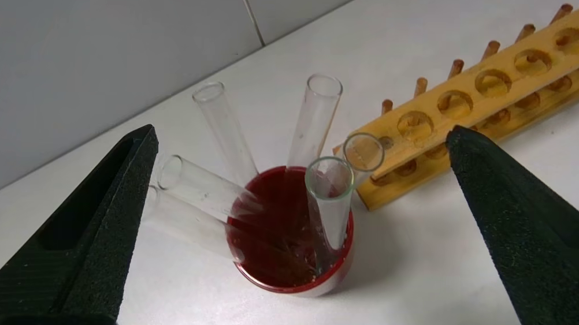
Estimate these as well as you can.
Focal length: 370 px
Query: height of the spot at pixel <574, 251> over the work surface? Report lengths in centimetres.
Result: 23.3 centimeters
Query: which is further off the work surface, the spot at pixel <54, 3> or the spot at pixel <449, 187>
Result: The spot at pixel <54, 3>
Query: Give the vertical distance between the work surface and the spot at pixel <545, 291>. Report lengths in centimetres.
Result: 22.6 centimeters
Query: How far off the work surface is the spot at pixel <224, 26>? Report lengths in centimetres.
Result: 5.2 centimeters
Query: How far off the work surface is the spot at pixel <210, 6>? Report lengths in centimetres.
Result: 8.1 centimeters
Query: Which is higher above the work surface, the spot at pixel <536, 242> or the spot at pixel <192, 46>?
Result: The spot at pixel <536, 242>
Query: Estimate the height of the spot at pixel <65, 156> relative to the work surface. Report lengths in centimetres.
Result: 0.0 centimeters
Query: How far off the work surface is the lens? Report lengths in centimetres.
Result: 31.9 centimeters
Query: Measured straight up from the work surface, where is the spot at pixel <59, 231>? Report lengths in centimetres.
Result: 25.2 centimeters
